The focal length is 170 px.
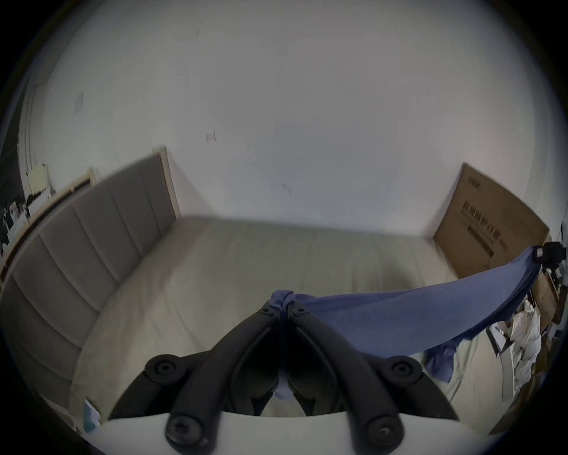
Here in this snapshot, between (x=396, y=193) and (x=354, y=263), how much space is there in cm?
39.5

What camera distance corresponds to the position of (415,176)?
1.956 ft

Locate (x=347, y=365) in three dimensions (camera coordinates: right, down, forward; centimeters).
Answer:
(2.4, 5.1, 4.6)

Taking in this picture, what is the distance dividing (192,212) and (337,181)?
739mm

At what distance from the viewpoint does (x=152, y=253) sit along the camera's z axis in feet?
1.823

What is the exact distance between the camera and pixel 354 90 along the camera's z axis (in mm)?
448

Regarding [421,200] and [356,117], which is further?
[421,200]

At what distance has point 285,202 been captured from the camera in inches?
29.14

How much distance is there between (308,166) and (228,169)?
338 millimetres

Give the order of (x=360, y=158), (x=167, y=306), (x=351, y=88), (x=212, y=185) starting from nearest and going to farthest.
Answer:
(x=167, y=306)
(x=351, y=88)
(x=360, y=158)
(x=212, y=185)

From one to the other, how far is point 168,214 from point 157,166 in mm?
243

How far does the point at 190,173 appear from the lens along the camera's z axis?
690 millimetres

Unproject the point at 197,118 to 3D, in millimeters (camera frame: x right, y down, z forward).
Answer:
(-366, -463, 547)

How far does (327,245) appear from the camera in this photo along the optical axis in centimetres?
65.8

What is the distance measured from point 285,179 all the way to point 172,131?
0.577 m

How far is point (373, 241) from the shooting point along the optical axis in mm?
692

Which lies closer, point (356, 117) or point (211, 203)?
point (356, 117)

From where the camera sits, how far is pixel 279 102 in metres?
0.509

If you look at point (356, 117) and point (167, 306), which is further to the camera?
point (356, 117)

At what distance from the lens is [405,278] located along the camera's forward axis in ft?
1.683

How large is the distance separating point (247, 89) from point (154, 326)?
84.0cm

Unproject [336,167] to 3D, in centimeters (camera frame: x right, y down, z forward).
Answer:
(21.2, -24.7, 63.2)

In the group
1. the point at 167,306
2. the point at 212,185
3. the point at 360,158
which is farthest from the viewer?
the point at 212,185
